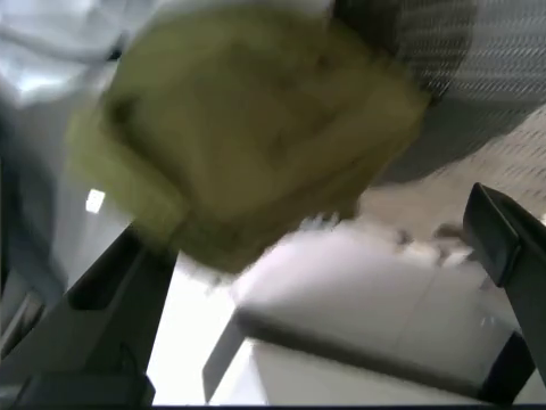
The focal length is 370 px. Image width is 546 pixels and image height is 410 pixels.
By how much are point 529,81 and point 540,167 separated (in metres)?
0.188

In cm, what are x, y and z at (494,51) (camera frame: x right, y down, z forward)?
(29.4, -20.4, 46.7)

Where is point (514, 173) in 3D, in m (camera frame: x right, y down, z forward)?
(0.202, -0.026, 0.293)

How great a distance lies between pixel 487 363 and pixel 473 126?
2.734 feet

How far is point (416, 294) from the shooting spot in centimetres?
82.2

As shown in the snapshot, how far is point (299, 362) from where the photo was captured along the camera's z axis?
652 mm

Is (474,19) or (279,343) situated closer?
(474,19)

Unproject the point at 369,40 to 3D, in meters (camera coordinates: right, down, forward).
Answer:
(0.158, -0.269, 0.595)

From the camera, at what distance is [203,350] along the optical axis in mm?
722

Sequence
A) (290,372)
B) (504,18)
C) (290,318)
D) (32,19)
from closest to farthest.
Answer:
(32,19)
(504,18)
(290,372)
(290,318)

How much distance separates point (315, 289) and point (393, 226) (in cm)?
55.2

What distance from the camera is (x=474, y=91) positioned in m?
0.468

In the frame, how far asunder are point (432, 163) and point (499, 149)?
0.210 ft

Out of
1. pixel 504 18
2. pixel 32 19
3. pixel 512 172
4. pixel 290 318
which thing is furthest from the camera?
pixel 290 318

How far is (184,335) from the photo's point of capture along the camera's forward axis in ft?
2.302

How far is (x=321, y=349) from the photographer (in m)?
0.791

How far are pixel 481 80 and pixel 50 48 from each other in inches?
19.45

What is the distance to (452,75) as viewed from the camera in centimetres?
51.4

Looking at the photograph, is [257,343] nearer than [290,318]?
Yes

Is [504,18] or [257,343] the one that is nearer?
[504,18]

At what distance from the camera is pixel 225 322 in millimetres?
716

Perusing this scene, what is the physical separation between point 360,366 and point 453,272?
1.003ft

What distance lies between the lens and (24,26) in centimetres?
14.3
